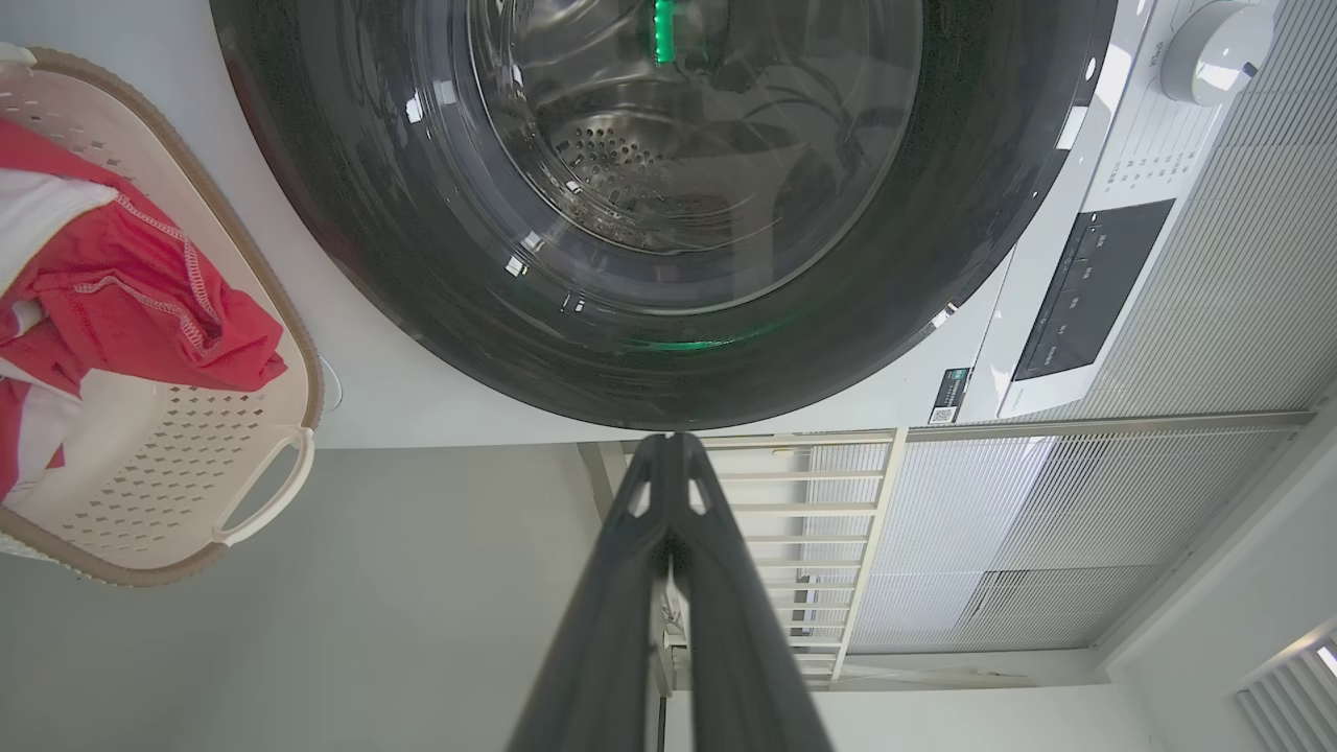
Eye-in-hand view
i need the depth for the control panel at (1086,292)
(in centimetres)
36.5 cm
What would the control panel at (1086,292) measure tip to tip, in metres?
0.132 m
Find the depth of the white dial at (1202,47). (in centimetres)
27.9 cm
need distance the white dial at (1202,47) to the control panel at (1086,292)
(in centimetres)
15.7 cm
